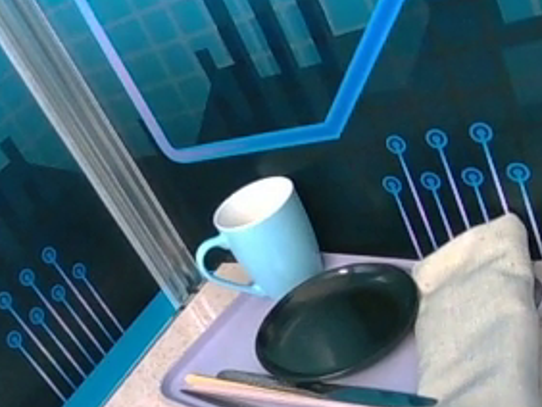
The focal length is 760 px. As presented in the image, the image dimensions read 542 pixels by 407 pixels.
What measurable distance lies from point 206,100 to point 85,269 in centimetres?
24.5

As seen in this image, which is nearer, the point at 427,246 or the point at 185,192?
the point at 427,246

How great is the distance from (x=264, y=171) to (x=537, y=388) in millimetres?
351

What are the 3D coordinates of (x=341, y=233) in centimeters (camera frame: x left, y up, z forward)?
(-6.8, -3.1, 76.0)

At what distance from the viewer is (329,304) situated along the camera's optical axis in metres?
0.703

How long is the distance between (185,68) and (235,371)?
0.292 metres

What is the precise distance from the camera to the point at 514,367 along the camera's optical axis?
0.520m

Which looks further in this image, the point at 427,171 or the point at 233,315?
the point at 233,315

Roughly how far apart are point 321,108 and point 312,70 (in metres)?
0.037

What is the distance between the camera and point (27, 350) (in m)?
0.772

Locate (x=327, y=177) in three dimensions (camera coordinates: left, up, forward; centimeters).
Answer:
(-5.1, 2.3, 72.6)

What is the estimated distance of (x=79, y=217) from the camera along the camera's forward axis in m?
0.839

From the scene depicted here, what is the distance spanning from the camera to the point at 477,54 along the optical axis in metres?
0.581

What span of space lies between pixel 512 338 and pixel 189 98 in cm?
38.5

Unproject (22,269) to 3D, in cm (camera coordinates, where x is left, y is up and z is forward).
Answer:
(26.5, -7.0, 77.7)

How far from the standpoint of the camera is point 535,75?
0.570 m

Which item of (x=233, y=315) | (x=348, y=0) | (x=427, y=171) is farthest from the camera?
(x=233, y=315)

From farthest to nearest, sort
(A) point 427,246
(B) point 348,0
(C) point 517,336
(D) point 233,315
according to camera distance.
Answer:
(D) point 233,315 > (A) point 427,246 > (B) point 348,0 > (C) point 517,336

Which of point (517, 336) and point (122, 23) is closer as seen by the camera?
point (517, 336)

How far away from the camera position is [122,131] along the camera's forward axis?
84.2 cm

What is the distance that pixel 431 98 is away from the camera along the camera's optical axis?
2.042ft

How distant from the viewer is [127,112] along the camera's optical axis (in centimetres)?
81.6

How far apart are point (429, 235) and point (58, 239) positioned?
0.392 m
